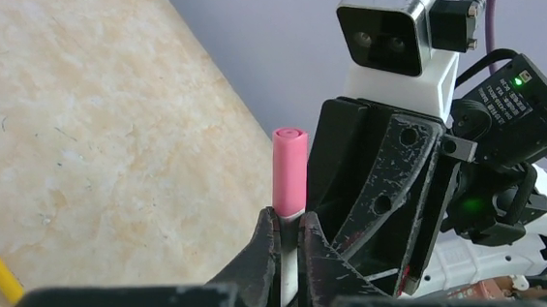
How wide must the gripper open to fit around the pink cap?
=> Close to 1.1 cm.
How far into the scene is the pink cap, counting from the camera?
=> I'd estimate 12.4 cm.
